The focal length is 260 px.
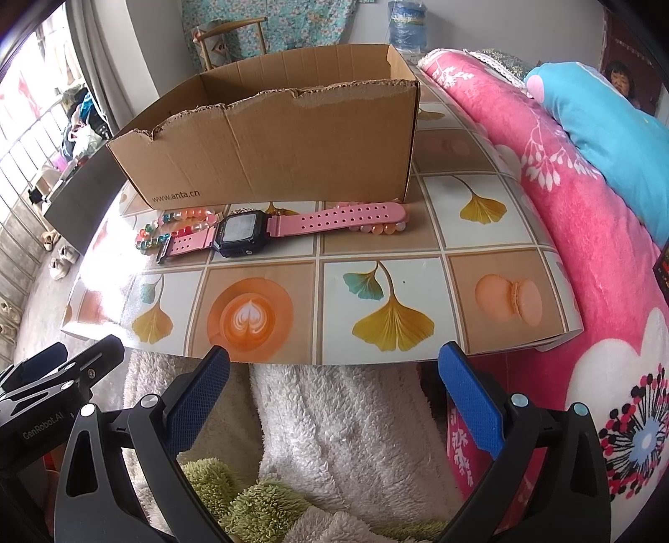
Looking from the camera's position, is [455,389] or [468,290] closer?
[455,389]

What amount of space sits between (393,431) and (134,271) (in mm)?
283

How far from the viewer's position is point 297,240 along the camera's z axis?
20.8cm

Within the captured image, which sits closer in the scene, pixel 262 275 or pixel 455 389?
pixel 455 389

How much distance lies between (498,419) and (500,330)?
0.12 metres

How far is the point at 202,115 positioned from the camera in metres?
0.15

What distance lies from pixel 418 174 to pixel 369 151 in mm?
85

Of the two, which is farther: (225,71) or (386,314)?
(225,71)

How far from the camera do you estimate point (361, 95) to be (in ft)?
0.47

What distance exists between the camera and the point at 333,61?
0.27 metres

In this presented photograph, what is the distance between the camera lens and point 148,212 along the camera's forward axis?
265 mm

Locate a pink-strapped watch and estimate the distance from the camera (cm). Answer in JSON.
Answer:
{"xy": [246, 234], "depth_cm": 20.2}

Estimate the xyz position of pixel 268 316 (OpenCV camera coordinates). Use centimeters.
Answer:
(-4.5, 2.8, 17.5)

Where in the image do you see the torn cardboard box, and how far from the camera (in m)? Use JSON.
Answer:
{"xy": [267, 158], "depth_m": 0.192}

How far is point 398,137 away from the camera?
0.17 metres

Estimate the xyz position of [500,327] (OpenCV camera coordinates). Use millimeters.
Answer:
(120, 36, 154)

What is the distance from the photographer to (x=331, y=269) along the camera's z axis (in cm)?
19.0

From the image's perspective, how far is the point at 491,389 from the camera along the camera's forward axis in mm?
72

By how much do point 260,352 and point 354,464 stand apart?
0.320 feet

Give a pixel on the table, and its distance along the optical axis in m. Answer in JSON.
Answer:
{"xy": [493, 267], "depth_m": 0.180}
